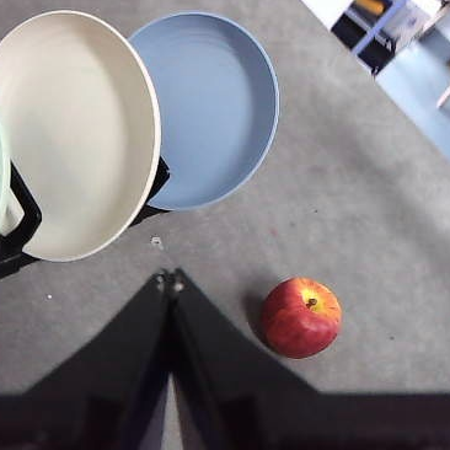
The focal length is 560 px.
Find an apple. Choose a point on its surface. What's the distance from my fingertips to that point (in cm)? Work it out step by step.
Where the fingertips would meet: pixel (173, 309), depth ≈ 12.3 cm
Apple: pixel (300, 312), depth ≈ 51.5 cm
Ahead = object depth - fingertip depth = 51.5 - 12.3 = 39.2 cm
Right of the fingertips ≈ 12.0 cm
Down from the fingertips ≈ 9.7 cm
Distance = sqrt(ahead^2 + right^2 + down^2) = sqrt(39.2^2 + 12.0^2 + 9.7^2) = 42.1 cm
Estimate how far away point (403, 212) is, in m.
0.786
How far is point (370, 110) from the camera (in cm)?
91.9
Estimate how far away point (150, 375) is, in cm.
9.8
